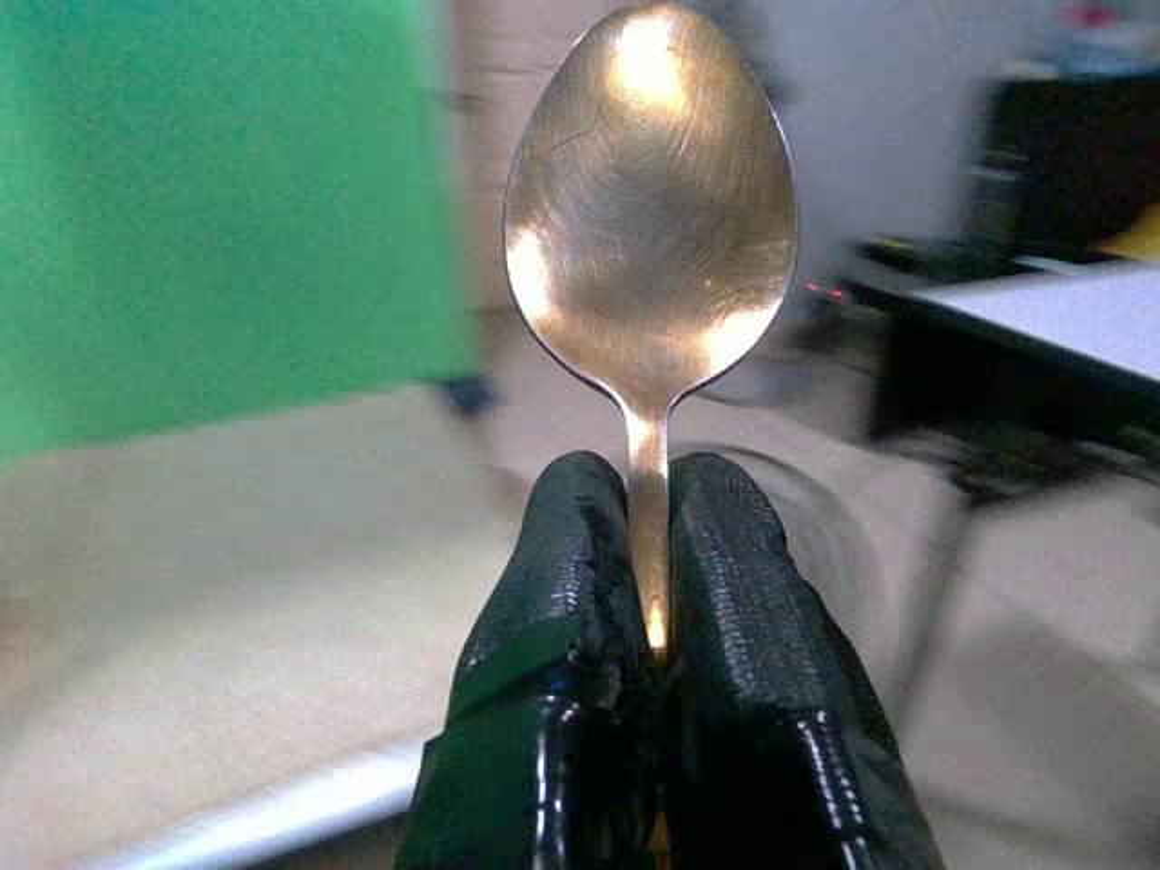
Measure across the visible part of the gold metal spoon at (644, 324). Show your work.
True size: about 4.0 cm
Opposite edges: (507, 278), (743, 357)
Size in the image = sqrt((743 - 507)^2 + (357 - 278)^2) = 249 px
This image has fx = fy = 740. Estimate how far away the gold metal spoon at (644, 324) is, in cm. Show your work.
Distance from the camera = focal length * true size / size in the image = 740 * 4.0 / 249 = 11.9 cm
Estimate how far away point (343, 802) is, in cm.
28.4
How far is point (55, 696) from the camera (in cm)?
34.2
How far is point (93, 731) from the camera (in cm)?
32.1
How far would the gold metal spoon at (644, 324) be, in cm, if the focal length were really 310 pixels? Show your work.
Distance from the camera = focal length * true size / size in the image = 310 * 4.0 / 249 = 5.0 cm
